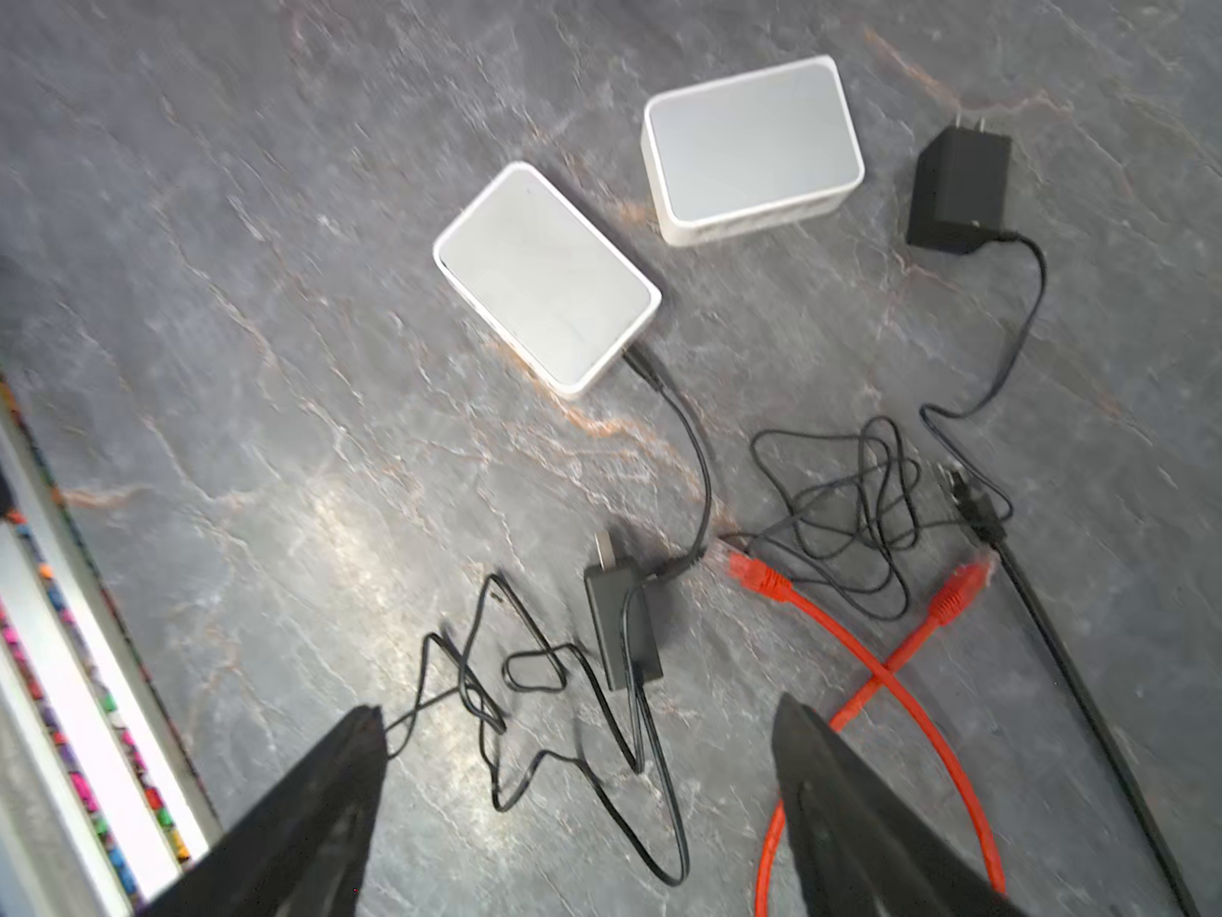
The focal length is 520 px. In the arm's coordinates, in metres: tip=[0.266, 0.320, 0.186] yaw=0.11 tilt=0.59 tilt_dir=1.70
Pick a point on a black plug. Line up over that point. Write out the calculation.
Black plug: pixel (641, 367)
Spot straight below the gripper: (579, 588)
Offset right in the image ≈ 0.034 m
Offset up in the image ≈ 0.109 m
Image right, in the arm's axes = (cos(yaw), sin(yaw)) = (cos(0.11), sin(0.11)) = (0.994, 0.110)
Image up, in the arm's axes = (-sin(yaw), cos(yaw)) = (-0.110, 0.994)
Move = offset right × image right + offset up × image up = 0.034 × (0.994, 0.110) + 0.109 × (-0.110, 0.994) = (0.022, 0.112) m
New position = tip + move = (0.266, 0.320) + (0.022, 0.112) = (0.288, 0.432) m
Length of the move = √(0.022² + 0.112²) = 0.114 m
Lined up to begin with (within 0.02 m)? 0.114 ≥ 0.02, so no
